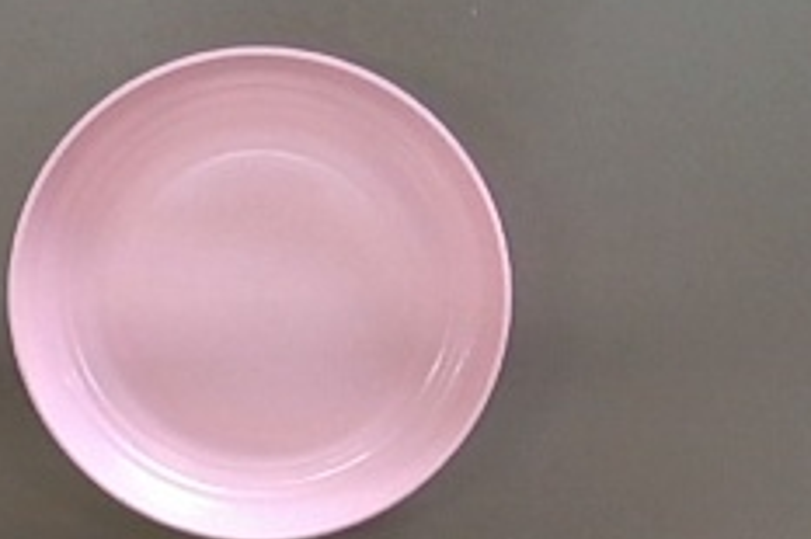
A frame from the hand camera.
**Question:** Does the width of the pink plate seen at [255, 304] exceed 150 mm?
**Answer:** Yes.

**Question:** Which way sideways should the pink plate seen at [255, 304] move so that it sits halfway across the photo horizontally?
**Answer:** right

